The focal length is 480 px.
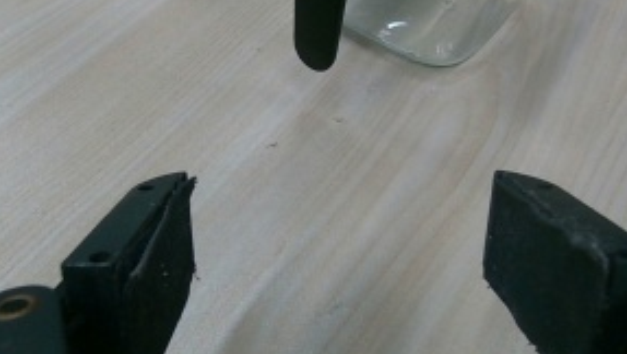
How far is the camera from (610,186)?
0.152 metres

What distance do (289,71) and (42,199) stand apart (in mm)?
96

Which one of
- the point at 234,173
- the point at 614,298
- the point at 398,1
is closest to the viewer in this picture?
the point at 614,298

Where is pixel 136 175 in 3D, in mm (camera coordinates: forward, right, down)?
(154, -58, 0)

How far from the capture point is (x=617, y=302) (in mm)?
67

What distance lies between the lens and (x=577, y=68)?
0.587 ft

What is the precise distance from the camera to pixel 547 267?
7.8cm

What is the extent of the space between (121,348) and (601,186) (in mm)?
148

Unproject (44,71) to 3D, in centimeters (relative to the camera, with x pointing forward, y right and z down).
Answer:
(18.0, -10.4, -4.1)

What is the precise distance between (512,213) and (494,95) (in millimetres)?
97

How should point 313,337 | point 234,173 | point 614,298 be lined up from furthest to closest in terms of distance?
point 234,173 → point 313,337 → point 614,298

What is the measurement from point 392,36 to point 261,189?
0.082m

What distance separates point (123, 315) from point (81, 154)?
110mm

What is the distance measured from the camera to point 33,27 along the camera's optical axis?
192mm

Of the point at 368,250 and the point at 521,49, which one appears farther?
the point at 521,49

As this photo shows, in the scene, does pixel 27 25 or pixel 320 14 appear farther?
pixel 27 25

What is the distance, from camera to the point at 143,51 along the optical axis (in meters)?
0.185

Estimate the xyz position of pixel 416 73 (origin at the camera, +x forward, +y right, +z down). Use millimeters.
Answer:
(178, 38, -39)

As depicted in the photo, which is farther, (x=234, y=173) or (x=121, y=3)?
(x=121, y=3)

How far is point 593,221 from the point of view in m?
0.075

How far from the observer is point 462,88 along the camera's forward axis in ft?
0.571

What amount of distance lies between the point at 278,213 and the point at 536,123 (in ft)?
0.311

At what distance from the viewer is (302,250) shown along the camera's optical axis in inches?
5.55
